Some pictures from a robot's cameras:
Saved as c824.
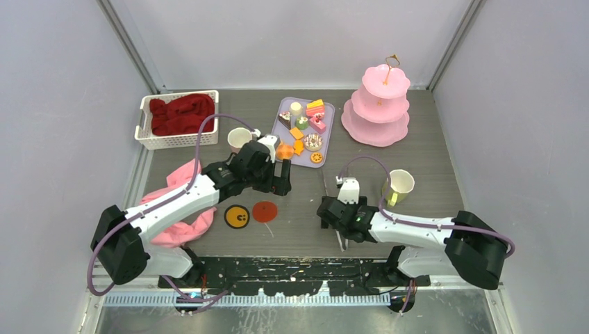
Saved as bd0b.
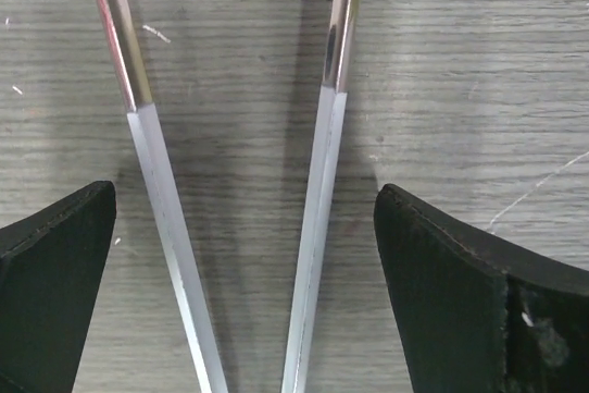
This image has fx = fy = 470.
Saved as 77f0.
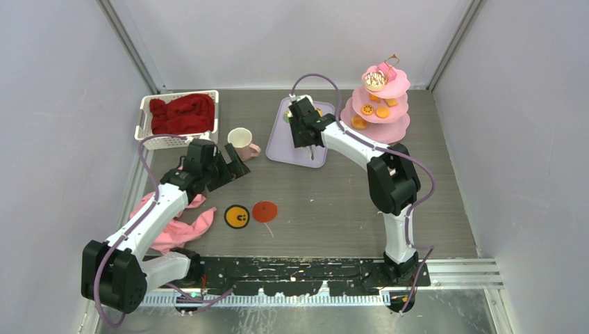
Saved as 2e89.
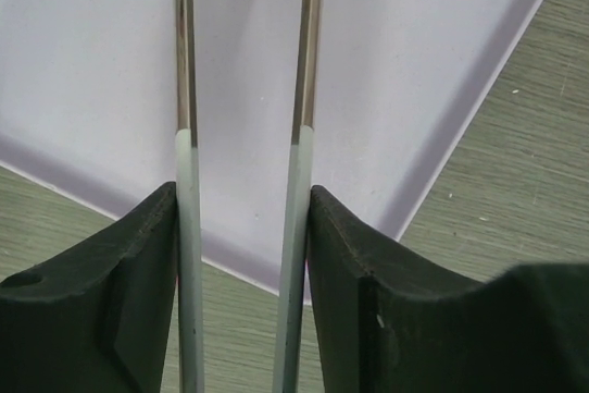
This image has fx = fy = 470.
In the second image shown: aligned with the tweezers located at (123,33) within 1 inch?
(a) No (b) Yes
a
